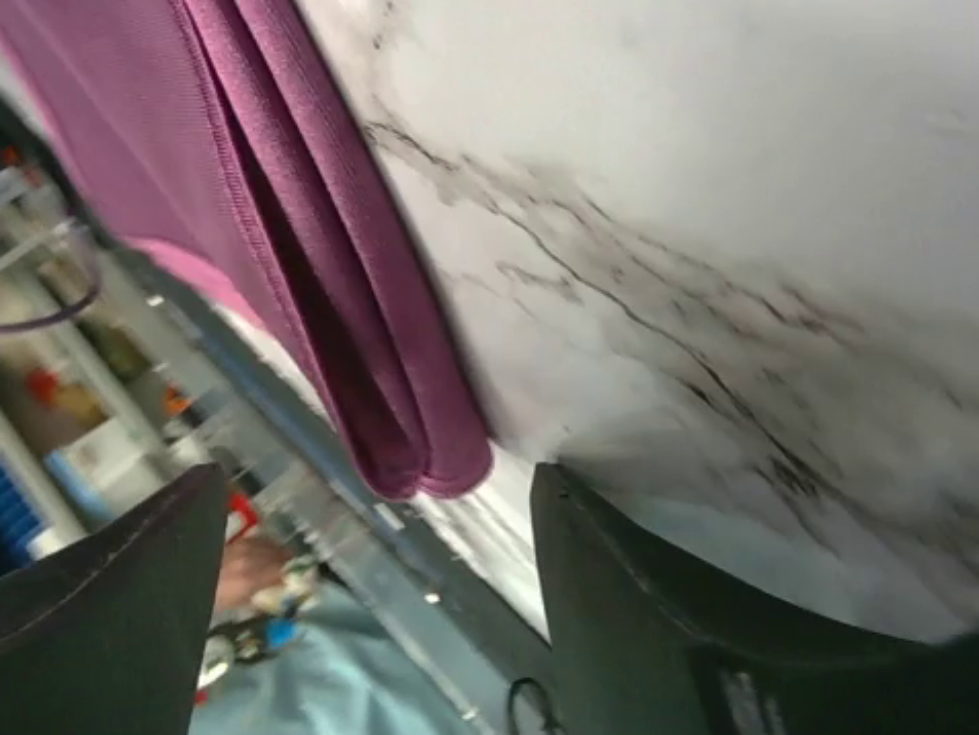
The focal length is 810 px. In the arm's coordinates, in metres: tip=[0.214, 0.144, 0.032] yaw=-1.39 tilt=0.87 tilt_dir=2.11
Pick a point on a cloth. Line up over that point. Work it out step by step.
Cloth: pixel (138, 3)
Spot straight below the gripper: (425, 440)
Gap right in the image: about -0.075 m
Gap up in the image: about 0.050 m
Image right, in the arm's axes = (cos(yaw), sin(yaw)) = (cos(-1.39), sin(-1.39)) = (0.180, -0.984)
Image up, in the arm's axes = (-sin(yaw), cos(yaw)) = (0.984, 0.180)
Move = gap right * image right + gap up * image up = -0.075 * (0.180, -0.984) + 0.050 * (0.984, 0.180) = (0.036, 0.083) m
New position = tip + move = (0.214, 0.144) + (0.036, 0.083) = (0.250, 0.227) m
Length of the move = sqrt(0.036^2 + 0.083^2) = 0.090 m
Lined up before the move (within 0.02 m)? 0.090 >= 0.02, so no
